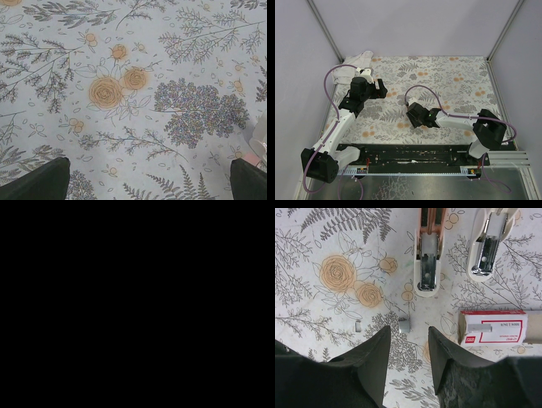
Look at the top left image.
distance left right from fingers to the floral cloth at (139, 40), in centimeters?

Left by 1.6 cm.

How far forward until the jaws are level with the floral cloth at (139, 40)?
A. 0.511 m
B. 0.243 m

B

